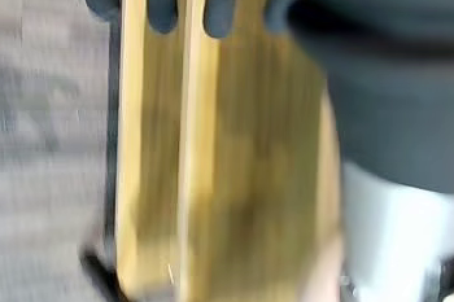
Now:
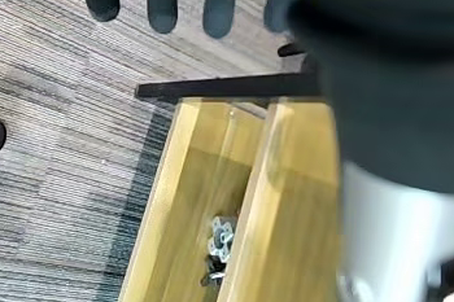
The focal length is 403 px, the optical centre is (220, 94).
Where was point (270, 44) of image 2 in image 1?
out of view
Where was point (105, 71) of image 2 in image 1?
out of view
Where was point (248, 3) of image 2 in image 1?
out of view
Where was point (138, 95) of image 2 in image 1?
out of view
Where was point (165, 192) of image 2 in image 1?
[136, 8]
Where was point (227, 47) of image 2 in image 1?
out of view
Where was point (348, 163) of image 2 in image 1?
on the gripper
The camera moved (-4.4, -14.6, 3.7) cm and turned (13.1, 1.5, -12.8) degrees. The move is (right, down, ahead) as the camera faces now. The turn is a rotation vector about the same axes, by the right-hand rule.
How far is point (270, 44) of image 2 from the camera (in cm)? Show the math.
Match in image 1: out of view, so can't triangulate
Depth by eye ~ 77.1 cm
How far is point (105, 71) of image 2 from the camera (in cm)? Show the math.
Match in image 1: out of view, so can't triangulate
Depth by eye ~ 59.1 cm
